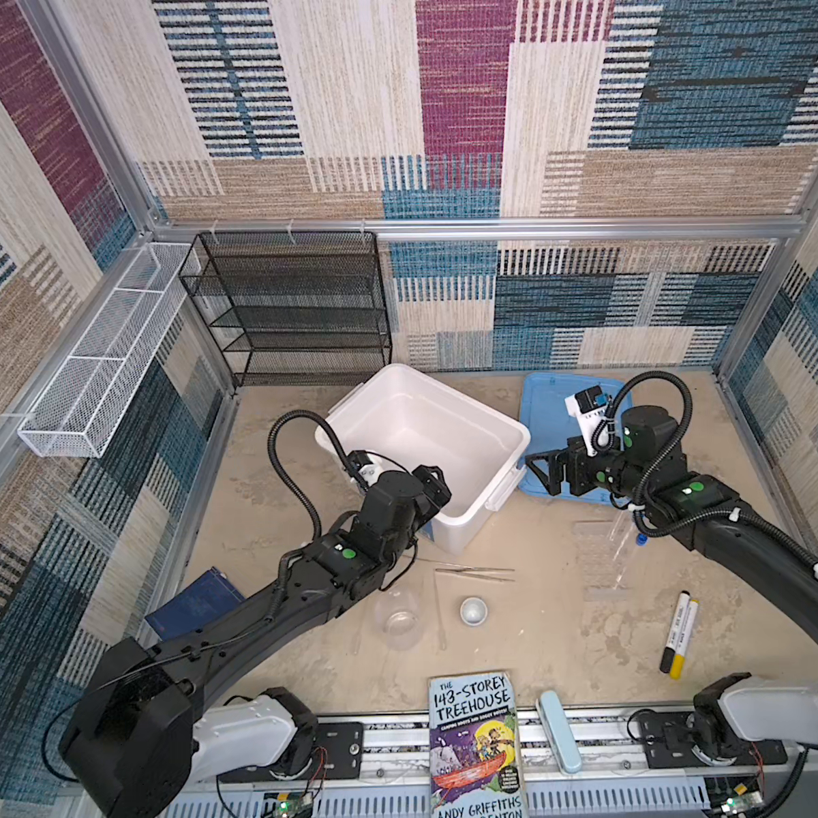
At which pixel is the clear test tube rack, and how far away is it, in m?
(607, 571), 0.909 m
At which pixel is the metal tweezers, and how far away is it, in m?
(479, 572), 0.918 m
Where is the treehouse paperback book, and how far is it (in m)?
(471, 707), 0.758 m
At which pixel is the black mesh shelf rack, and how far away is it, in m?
(263, 296), 1.106 m
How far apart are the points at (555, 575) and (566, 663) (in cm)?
14.4
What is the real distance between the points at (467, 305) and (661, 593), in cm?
69.3
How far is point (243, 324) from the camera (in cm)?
112.2
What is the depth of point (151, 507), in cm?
94.6
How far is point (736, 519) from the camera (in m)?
0.553
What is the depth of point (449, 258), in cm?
105.2
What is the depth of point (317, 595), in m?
0.538
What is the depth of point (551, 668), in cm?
81.8
